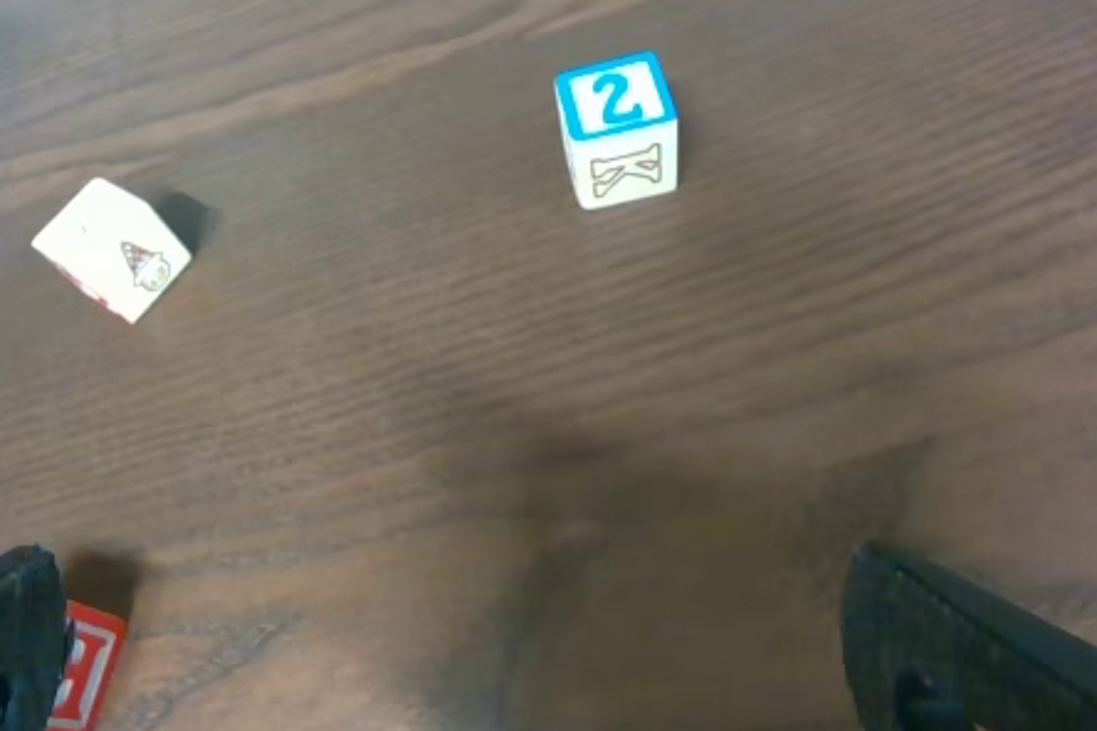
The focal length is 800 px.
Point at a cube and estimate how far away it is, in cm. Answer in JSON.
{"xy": [616, 107], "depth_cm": 22.2}
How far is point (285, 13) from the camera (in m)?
0.333
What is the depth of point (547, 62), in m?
0.281
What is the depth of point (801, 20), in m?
0.264
